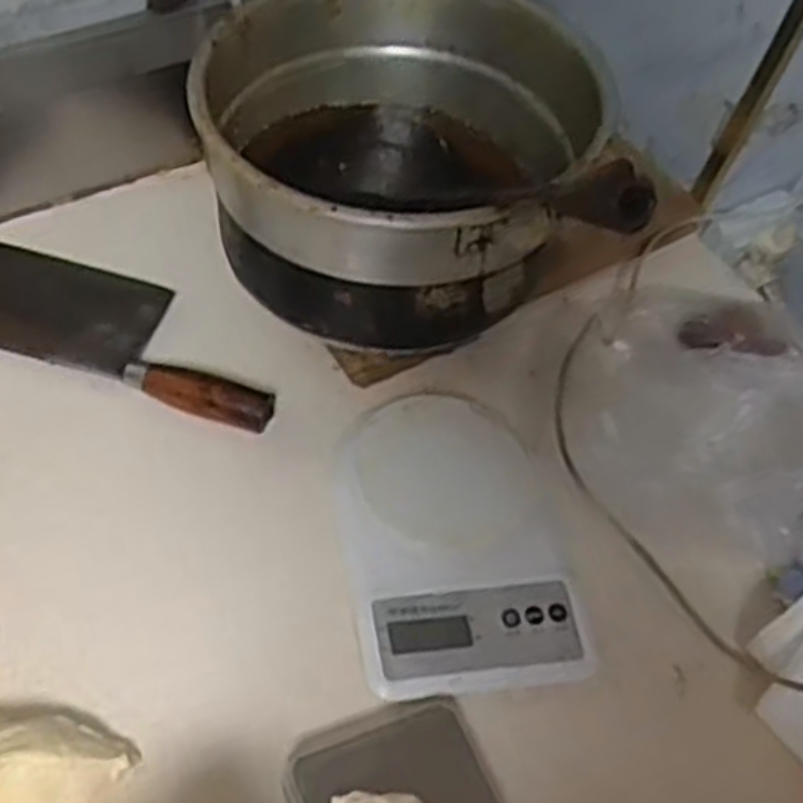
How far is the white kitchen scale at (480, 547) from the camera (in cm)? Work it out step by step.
Edges: (427, 393), (482, 692)
Physical size ≈ 19.9 cm
Size in pixels = √((482 − 427)² + (692 − 393)²) = 304 px
Focal length ≈ 1000 px
Distance = focal length × physical size ÷ size in pixels = 1000 × 19.9 ÷ 304 = 65.5 cm
